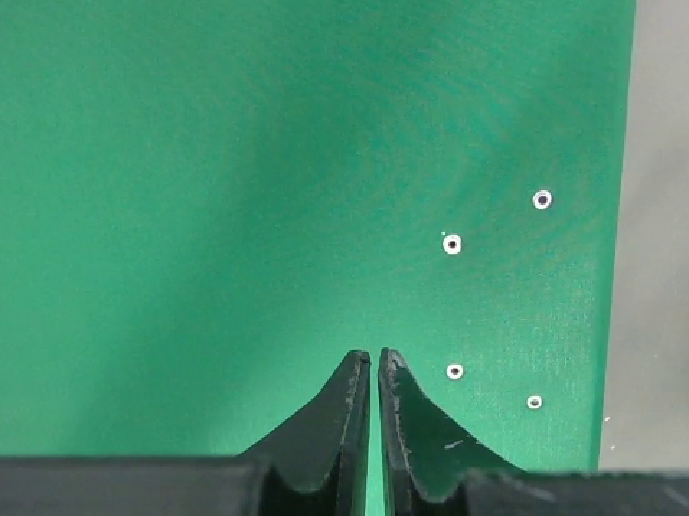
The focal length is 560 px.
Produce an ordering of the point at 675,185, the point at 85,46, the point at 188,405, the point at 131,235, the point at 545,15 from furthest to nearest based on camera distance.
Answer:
the point at 675,185
the point at 188,405
the point at 131,235
the point at 85,46
the point at 545,15

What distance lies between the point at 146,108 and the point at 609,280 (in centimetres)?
17.6

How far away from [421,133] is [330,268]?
0.195ft

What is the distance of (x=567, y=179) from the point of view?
191 mm

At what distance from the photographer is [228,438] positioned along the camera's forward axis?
248 mm

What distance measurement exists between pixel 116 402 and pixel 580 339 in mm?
197

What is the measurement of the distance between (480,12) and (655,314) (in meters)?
0.199

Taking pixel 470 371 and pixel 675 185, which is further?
pixel 675 185

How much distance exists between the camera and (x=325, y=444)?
0.276 ft

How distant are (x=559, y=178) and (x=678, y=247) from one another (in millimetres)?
134

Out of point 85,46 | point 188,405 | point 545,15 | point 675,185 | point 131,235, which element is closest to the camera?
point 545,15

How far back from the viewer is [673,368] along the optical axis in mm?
302

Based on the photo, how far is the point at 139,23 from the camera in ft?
0.631

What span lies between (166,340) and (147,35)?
11.6 cm

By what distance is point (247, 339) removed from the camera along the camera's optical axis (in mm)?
228

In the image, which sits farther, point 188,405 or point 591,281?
point 188,405

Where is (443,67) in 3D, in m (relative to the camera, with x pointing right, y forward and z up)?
(0.032, 0.185, 0.062)

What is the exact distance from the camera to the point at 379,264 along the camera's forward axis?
0.210m

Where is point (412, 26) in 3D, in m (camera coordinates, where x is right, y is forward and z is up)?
(0.022, 0.182, 0.073)

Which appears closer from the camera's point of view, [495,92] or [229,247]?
[495,92]

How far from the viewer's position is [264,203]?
0.208 metres

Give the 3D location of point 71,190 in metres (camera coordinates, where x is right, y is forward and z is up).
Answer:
(-0.102, 0.216, 0.025)

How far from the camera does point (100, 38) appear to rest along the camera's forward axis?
0.196 m
